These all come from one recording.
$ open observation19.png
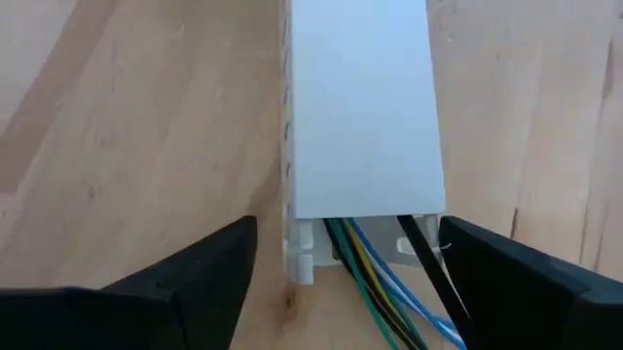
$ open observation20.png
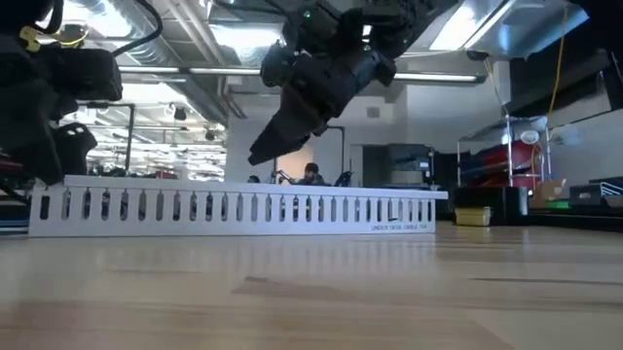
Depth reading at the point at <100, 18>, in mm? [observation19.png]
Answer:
140 millimeters
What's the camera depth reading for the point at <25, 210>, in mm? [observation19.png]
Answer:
122 millimeters
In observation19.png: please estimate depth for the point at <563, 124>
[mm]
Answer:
181 millimeters
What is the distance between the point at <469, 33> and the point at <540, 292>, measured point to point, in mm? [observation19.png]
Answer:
163 millimeters
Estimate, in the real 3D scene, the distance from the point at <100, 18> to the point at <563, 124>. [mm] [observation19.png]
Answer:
247 millimeters
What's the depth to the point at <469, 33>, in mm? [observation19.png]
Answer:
179 millimeters
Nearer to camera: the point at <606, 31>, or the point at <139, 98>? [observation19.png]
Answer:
the point at <139, 98>
